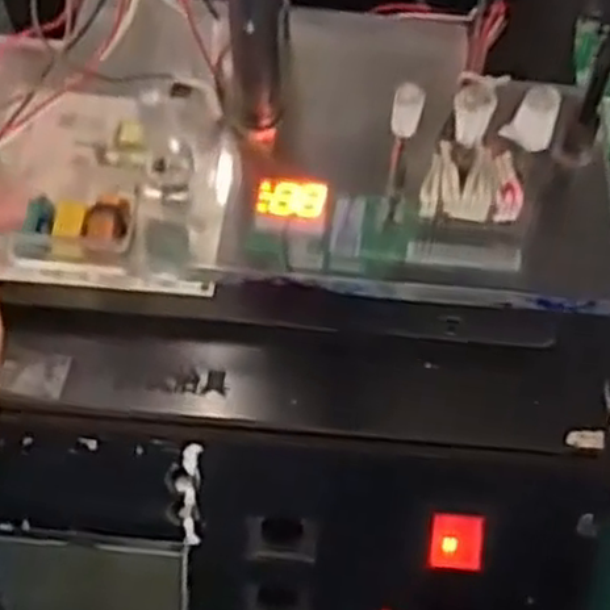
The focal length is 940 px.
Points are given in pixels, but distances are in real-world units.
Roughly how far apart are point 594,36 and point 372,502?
1.085 ft

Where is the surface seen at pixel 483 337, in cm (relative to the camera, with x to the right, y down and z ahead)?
(6.3, 1.1, 32.7)

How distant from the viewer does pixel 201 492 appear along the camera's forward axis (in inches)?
12.85

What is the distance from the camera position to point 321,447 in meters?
0.33

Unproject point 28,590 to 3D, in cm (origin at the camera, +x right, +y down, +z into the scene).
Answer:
(-13.2, 13.7, 46.0)

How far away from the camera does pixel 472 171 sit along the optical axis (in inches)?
12.27

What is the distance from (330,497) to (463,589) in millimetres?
59

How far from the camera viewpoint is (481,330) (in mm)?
329

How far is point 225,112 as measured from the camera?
339mm

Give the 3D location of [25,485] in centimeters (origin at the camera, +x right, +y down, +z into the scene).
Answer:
(-12.2, 7.9, 42.0)

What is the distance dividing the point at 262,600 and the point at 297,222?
13.9cm

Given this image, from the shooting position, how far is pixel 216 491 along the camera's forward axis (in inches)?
12.90

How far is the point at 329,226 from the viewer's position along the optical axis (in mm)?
339

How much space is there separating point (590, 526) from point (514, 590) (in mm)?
37

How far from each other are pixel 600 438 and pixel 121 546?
0.17 m

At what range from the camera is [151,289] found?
13.18 inches

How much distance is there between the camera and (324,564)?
338 mm

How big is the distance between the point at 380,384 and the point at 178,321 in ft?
0.25
